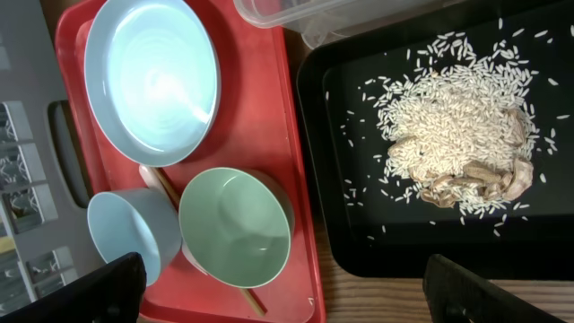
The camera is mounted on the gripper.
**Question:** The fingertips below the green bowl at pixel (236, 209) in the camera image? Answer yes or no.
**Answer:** Yes.

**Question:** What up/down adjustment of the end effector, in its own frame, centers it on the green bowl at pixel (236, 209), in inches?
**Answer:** The TCP, moving up or down in the gripper frame to center on the green bowl at pixel (236, 209), needs to go 4.3 in down.

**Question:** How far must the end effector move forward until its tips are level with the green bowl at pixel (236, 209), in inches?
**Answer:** It's 7.6 in.

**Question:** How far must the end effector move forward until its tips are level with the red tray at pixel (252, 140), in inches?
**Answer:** It's 8.1 in.

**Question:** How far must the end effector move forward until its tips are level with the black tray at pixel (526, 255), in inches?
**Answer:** It's 3.8 in.

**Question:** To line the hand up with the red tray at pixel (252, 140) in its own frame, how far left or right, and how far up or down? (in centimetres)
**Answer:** The in-plane displacement from the gripper axis to the red tray at pixel (252, 140) amounts to 3.4 cm to the left and 3.3 cm down.

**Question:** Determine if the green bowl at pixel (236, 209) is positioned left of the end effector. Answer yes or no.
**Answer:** yes

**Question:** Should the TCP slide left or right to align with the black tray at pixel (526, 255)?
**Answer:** Right!

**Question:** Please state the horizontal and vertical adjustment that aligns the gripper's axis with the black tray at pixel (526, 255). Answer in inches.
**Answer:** The gripper should go 7.1 in to the right and 3.2 in down.

